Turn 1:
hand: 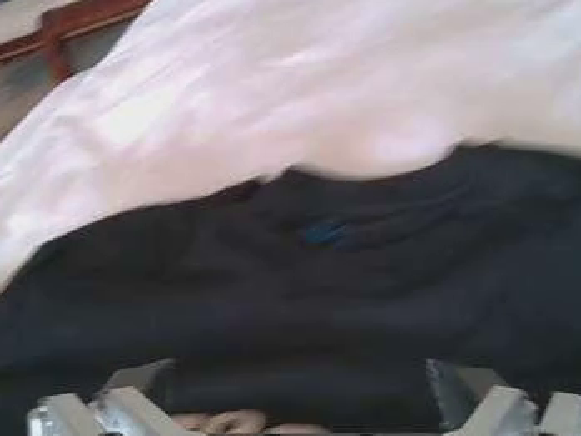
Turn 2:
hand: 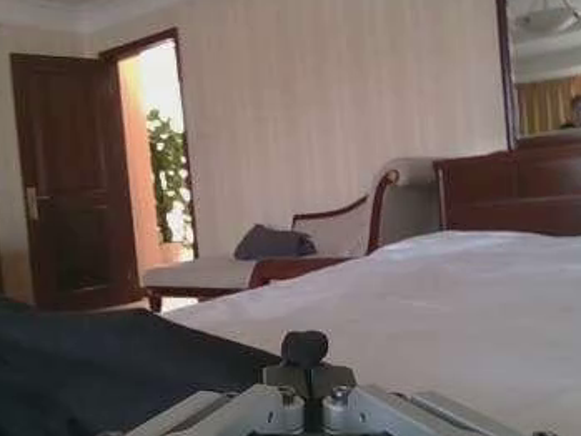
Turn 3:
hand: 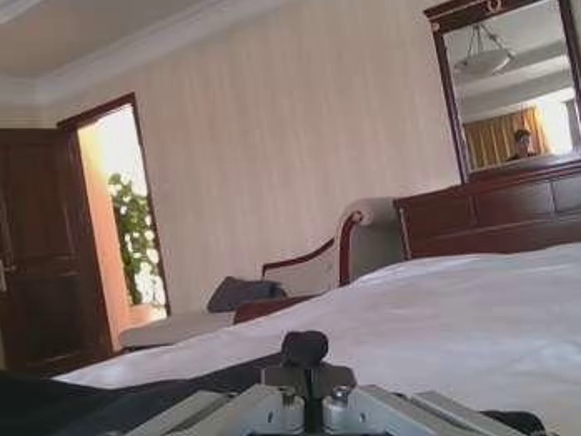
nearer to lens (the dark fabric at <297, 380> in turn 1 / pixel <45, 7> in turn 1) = dark fabric at <297, 380> in turn 1
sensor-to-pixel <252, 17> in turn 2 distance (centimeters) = 439.5
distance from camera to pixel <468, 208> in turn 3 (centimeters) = 314.8
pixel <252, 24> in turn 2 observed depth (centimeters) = 439.9
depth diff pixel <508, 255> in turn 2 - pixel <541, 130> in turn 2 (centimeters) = -216.7
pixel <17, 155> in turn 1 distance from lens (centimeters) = 78.3
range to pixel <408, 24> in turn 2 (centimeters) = 372.8
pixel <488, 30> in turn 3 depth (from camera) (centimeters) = 345.8
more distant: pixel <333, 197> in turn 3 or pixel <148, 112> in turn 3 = pixel <148, 112> in turn 3
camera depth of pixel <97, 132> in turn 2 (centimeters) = 523.0
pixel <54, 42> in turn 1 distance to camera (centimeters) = 164.7
